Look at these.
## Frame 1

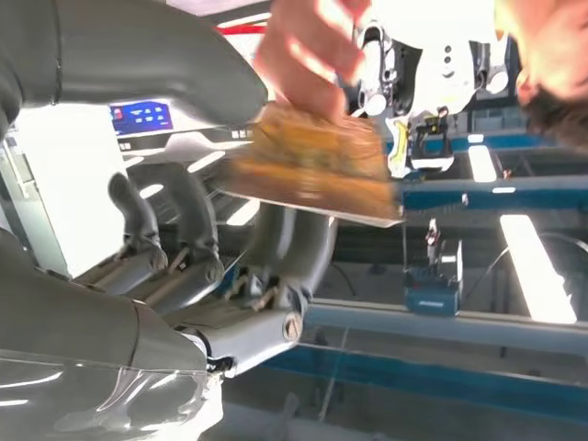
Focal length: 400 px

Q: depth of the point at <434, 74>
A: 5.6 feet.
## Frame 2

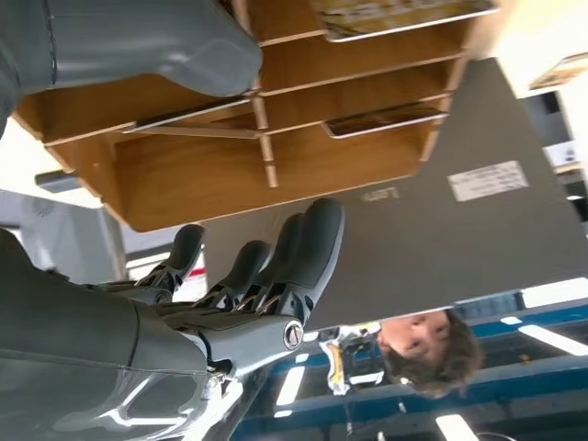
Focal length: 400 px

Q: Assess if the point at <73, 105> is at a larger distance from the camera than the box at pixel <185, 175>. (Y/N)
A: N.
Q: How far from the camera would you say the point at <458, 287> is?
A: 1.2 feet.
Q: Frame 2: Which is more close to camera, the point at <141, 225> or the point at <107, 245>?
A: The point at <141, 225>.
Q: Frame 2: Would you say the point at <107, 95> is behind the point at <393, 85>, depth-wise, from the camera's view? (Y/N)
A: N.
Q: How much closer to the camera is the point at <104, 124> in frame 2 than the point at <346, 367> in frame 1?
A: 6.2 feet.
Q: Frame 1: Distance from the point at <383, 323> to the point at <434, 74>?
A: 4.6 feet.
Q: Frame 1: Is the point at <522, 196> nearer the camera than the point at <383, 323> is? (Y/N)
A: N.
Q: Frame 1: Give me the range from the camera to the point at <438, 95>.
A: 5.7 feet.
